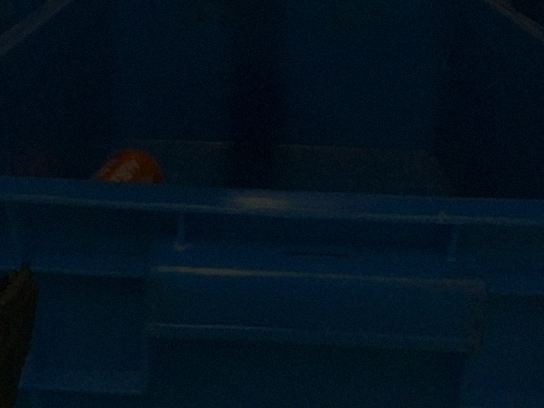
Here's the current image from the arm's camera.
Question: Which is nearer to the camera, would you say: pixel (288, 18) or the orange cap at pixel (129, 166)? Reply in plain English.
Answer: The orange cap at pixel (129, 166) is in front.

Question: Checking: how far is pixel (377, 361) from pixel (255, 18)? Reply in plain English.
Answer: That's roughly 16.2 in.

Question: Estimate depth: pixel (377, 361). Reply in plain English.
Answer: Pixel (377, 361) sits about 9.5 in away.

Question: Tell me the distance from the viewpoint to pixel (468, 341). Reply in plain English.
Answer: Looks like 8.7 in.

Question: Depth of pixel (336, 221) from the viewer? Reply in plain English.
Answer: I'd say 8.3 in.

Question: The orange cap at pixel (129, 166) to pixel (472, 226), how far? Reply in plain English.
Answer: About 12.5 in.

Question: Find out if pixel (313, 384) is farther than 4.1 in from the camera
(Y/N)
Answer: Y

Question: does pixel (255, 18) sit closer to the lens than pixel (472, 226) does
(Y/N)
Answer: N

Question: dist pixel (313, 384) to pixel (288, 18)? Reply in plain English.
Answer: It's about 16.1 in.

